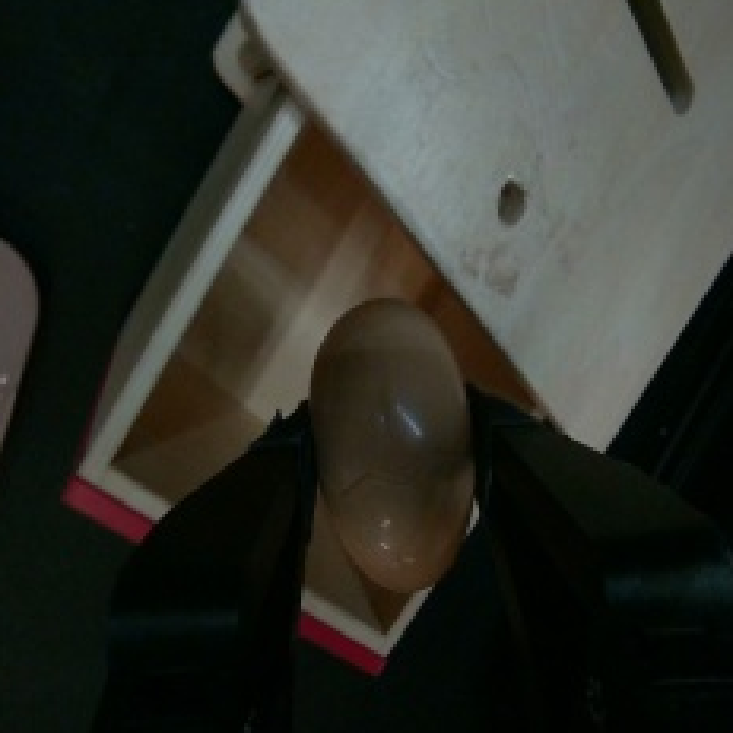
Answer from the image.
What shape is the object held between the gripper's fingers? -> It is a rounded oval.
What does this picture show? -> A dark gripper holds a shiny brown egg-shaped object above an open wooden drawer with a red front, next to a pale wooden surface with a hole and a slot in it.
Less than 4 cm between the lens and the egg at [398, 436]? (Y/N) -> N
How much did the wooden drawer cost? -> The photo doesn't show its price, so I can't tell.
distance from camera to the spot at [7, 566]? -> 21.3 cm
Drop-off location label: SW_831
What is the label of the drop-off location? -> The drop-off location label is SW_831.
